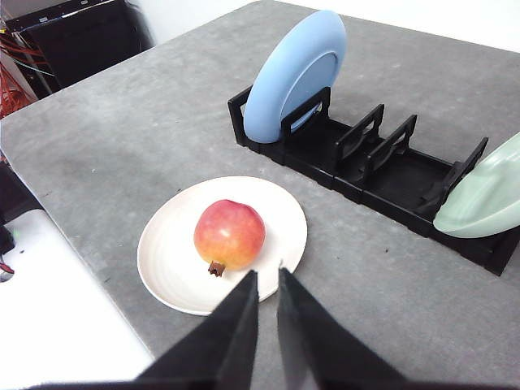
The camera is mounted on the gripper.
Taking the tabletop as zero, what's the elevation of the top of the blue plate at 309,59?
185 mm
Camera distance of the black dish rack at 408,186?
478 mm
